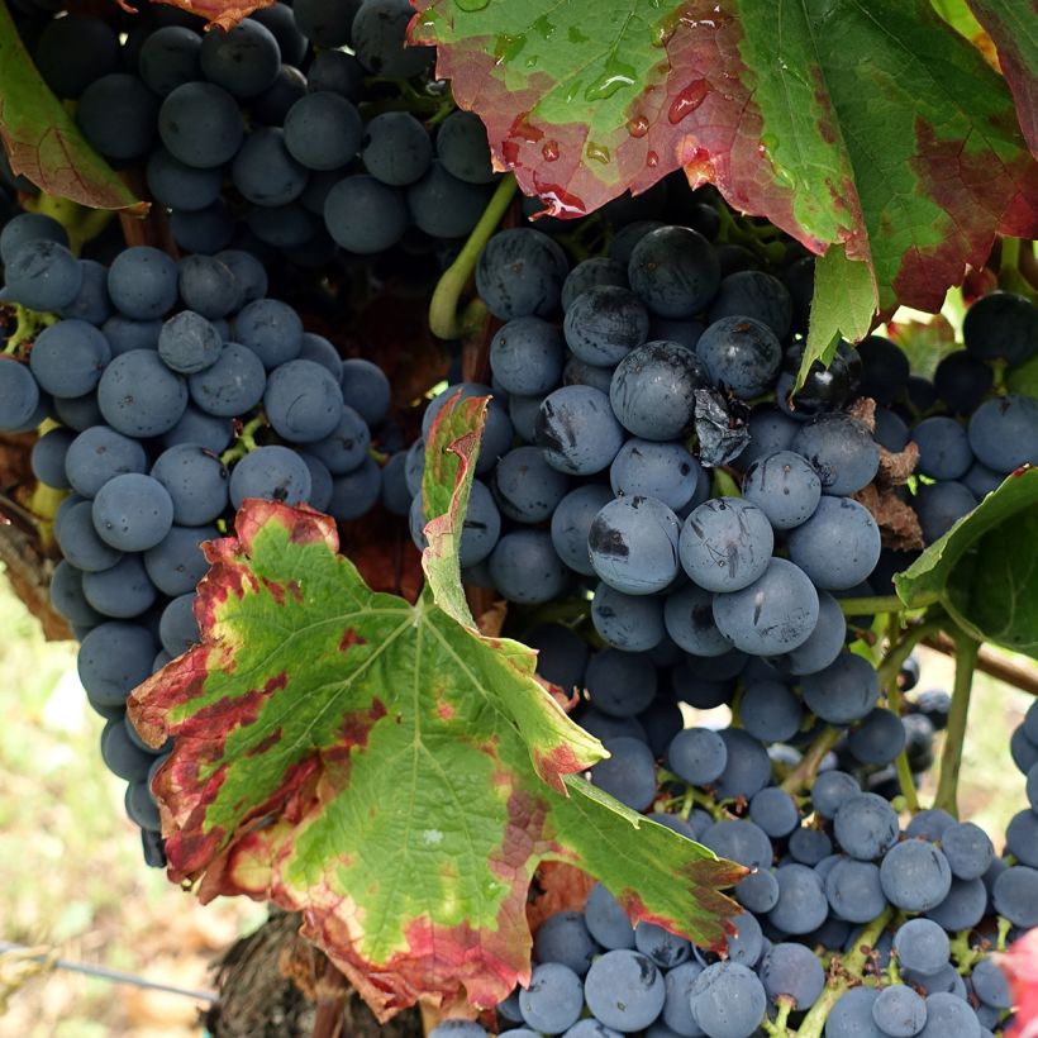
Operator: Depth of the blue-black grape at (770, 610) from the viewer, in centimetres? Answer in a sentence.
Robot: Relative to the camera, the blue-black grape at (770, 610) sits at a depth of 27.9cm.
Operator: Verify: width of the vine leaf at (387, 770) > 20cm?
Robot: Nope
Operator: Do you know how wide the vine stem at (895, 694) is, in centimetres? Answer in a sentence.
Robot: From the image, the width of the vine stem at (895, 694) is estimated at 0.3cm.
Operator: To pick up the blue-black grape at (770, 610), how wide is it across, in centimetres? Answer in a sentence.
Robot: To fit around the blue-black grape at (770, 610), the fingers should spread 1.5cm.
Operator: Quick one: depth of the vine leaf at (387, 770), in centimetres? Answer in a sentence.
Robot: The vine leaf at (387, 770) is at a depth of 30.4cm.
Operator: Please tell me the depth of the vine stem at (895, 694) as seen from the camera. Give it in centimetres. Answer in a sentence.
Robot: The estimated depth of the vine stem at (895, 694) from the camera is 34.6cm.
